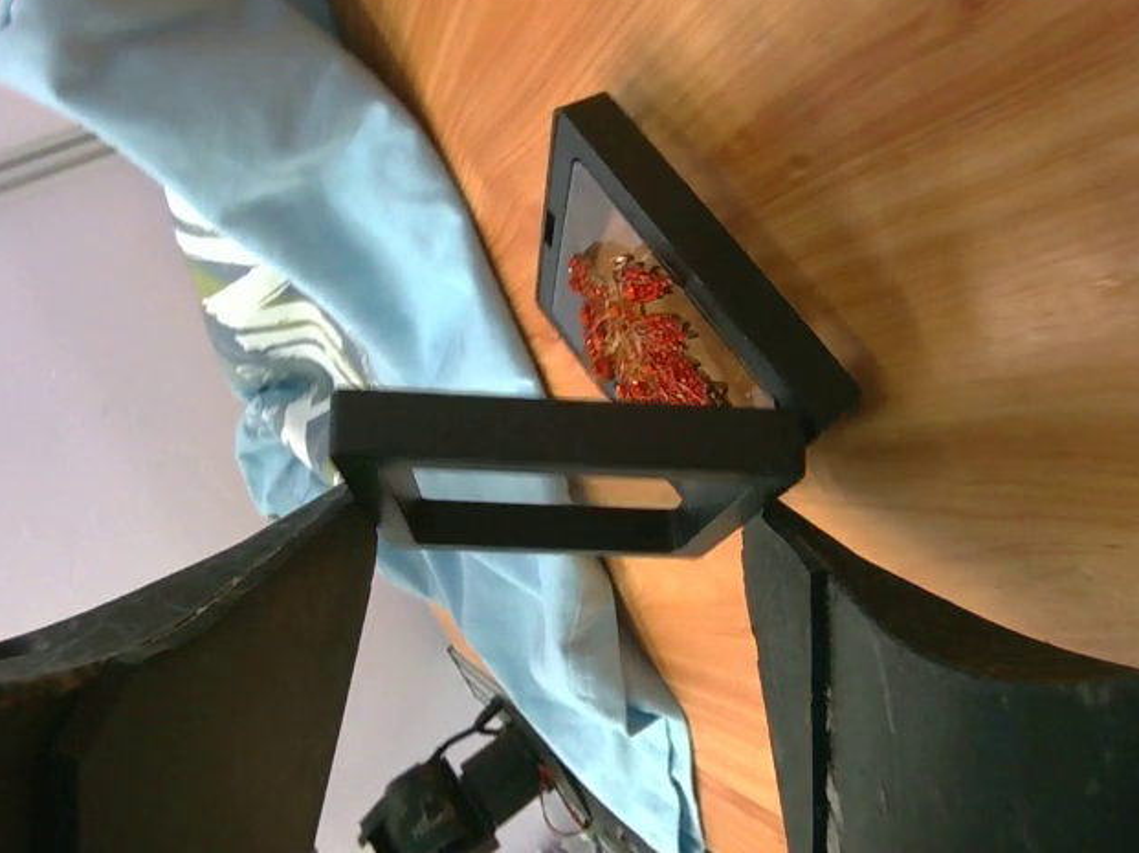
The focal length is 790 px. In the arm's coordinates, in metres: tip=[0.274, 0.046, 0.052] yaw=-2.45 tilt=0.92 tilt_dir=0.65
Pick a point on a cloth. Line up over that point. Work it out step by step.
Cloth: at (435, 276)
Going straight down, the gripper lands at: (718, 403)
Gap right in the picture ≈ -0.113 m
Gap up in the picture ≈ -0.033 m (measured in the arm's xy plane; from this camera angle, the point appears above the landing spot)
Picture right, in the arm's axes = (cos(yaw), sin(yaw)) = (cos(-2.45), sin(-2.45)) = (-0.770, -0.638)
Picture up, in the arm's axes = (-sin(yaw), cos(yaw)) = (0.638, -0.770)
Move = gap right × picture right + gap up × picture up = -0.113 × (-0.770, -0.638) + (-0.033) × (0.638, -0.770) = (0.066, 0.098) m
Goal = tip + move = (0.274, 0.046) + (0.066, 0.098) = (0.340, 0.144) m
Length of the move = √(0.066² + 0.098²) = 0.118 m
Lined up before moving (within 0.02 m)? 0.118 ≥ 0.02, so no
